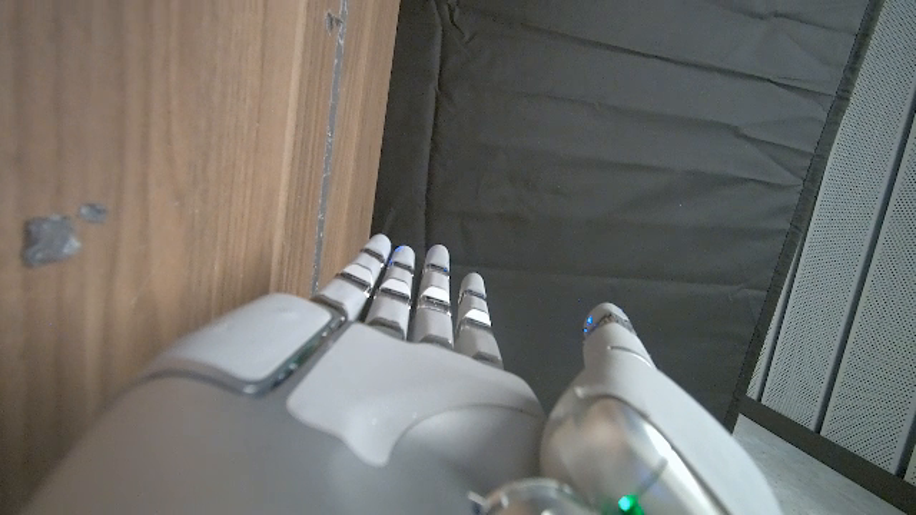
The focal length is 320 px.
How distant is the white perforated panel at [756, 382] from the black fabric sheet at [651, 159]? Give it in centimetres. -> About 121.3 centimetres
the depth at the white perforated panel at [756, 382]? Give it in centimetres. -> About 125.8 centimetres
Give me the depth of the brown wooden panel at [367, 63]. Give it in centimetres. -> About 36.8 centimetres
